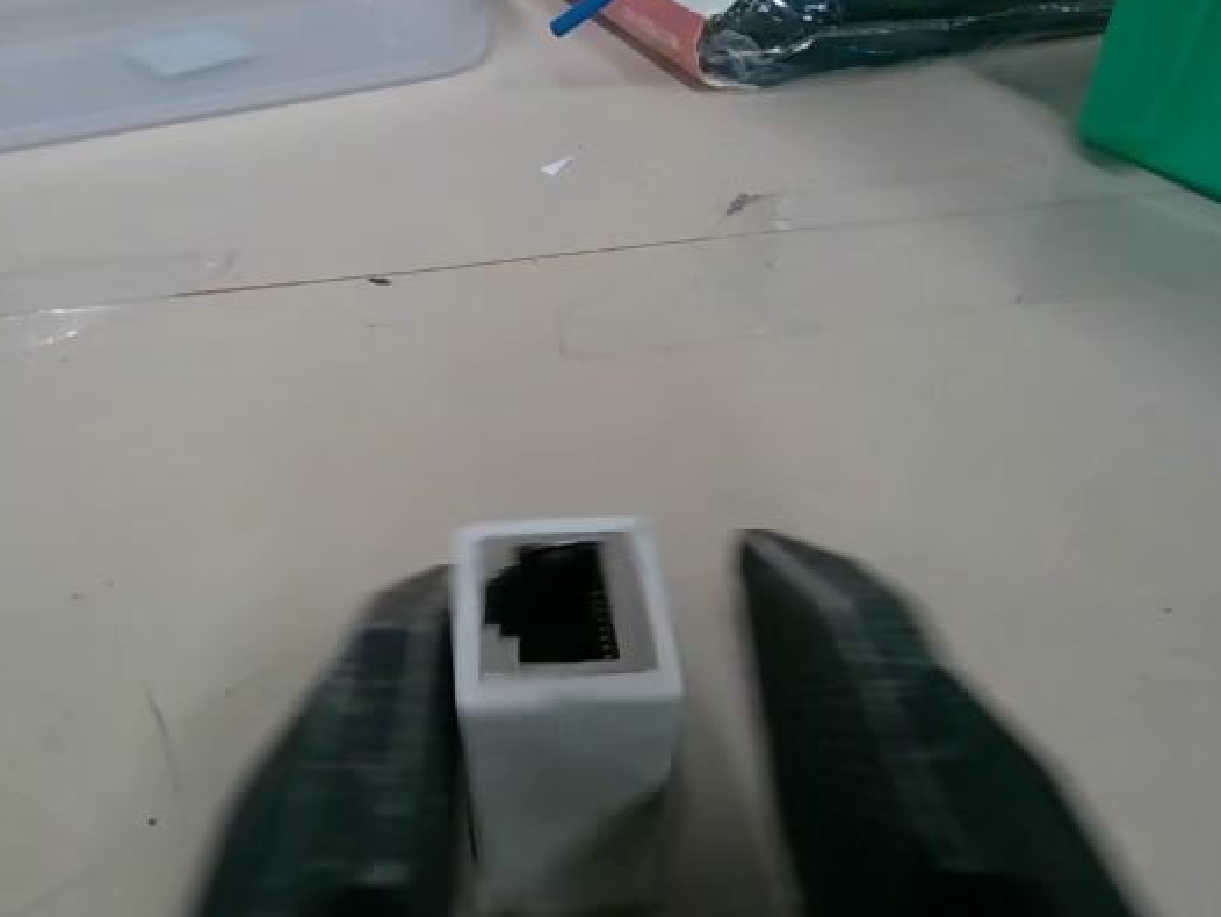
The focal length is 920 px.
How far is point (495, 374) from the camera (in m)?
0.160
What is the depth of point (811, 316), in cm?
16.9
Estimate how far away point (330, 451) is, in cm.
14.5
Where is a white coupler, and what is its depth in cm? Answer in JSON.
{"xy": [567, 695], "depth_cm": 8.0}
